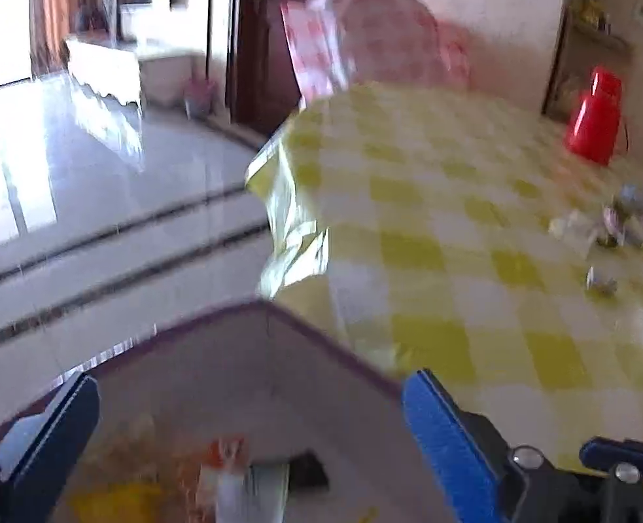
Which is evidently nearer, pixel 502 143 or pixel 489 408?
pixel 489 408

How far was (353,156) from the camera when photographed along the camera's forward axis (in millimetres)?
514

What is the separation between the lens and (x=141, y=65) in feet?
8.203

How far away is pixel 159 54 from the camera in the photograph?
2.603m

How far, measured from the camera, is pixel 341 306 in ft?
1.015

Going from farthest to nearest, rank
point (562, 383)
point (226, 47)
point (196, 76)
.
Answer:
point (196, 76), point (226, 47), point (562, 383)

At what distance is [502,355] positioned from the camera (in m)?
0.272

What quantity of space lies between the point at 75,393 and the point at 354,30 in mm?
1397

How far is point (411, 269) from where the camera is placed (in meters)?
0.336

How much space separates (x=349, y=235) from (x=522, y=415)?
210 millimetres

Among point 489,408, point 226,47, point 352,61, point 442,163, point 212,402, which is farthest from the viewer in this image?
point 226,47

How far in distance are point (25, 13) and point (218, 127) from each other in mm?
3253

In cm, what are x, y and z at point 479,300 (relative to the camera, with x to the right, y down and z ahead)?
(13.3, 3.2, 31.8)

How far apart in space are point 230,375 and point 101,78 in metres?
3.702

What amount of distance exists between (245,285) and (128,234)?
0.594 metres

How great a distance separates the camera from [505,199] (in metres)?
0.498

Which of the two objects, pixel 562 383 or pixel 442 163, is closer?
pixel 562 383

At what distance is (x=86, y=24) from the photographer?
354.1cm

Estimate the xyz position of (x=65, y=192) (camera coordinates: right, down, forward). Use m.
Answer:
(-1.320, -0.374, 1.773)

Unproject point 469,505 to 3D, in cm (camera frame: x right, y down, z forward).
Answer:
(3.5, 5.2, 7.2)

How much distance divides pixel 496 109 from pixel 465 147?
20.05 inches

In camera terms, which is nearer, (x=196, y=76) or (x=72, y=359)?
(x=72, y=359)

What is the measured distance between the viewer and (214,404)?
1.064 ft
